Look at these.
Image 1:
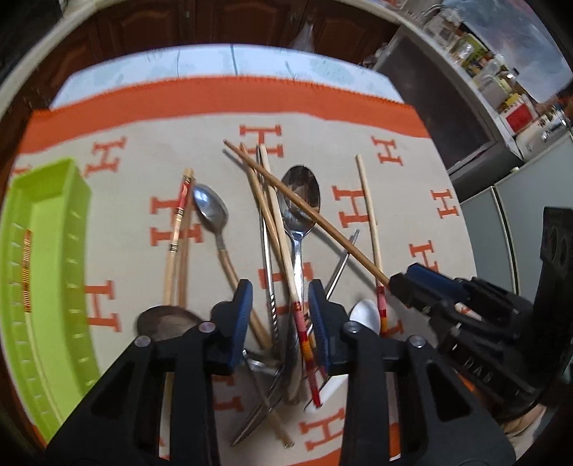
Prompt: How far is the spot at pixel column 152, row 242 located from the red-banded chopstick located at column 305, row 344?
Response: About 146 mm

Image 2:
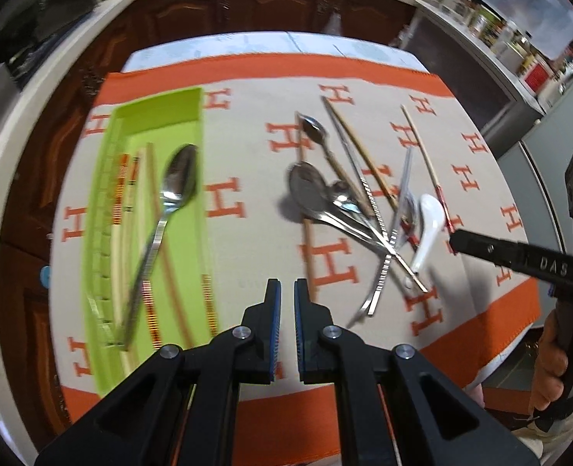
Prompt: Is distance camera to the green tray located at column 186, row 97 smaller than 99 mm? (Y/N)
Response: N

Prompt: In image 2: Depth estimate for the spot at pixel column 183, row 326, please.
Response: About 180 mm

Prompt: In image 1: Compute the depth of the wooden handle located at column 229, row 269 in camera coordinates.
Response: About 169 mm

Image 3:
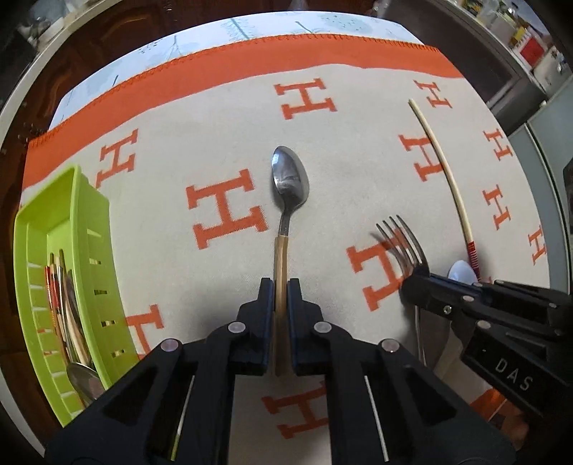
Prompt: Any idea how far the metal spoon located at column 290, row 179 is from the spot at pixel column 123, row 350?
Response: About 160 mm

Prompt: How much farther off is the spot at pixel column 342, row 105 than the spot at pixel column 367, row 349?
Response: About 96 mm

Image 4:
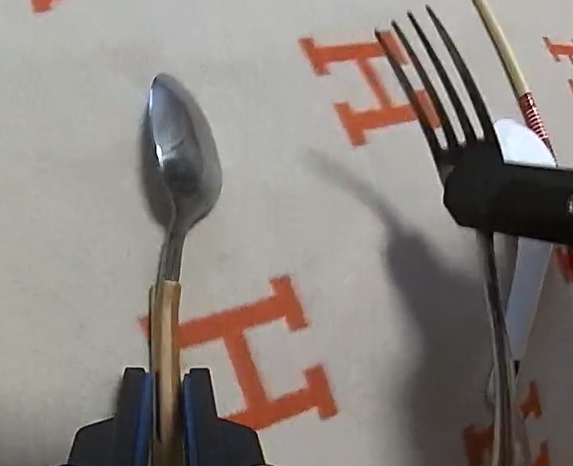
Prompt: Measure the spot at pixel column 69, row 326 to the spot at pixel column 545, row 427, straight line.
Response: About 185 mm

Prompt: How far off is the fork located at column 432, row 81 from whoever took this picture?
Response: About 191 mm

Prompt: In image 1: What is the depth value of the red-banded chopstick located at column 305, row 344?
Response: About 146 mm

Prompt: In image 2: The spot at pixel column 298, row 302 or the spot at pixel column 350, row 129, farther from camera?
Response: The spot at pixel column 350, row 129

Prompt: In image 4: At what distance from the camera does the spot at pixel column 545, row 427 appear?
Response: About 174 mm

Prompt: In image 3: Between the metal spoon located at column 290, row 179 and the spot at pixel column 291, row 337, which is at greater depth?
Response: The metal spoon located at column 290, row 179

